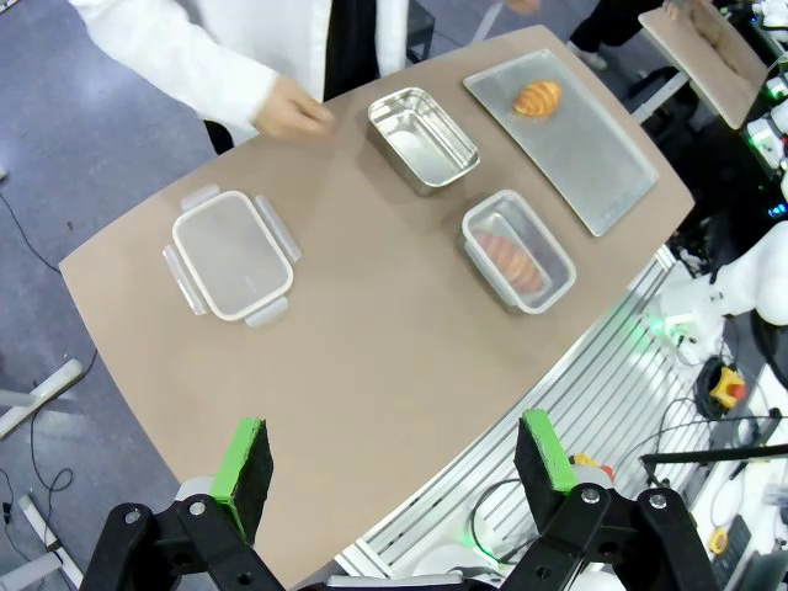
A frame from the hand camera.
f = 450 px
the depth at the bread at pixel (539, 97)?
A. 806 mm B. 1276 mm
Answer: A
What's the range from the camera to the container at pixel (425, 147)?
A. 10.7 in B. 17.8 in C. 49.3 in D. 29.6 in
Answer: D
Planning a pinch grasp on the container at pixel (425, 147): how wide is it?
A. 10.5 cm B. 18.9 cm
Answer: B
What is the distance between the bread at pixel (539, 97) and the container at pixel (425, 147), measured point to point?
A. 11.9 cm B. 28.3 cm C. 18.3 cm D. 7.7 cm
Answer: B
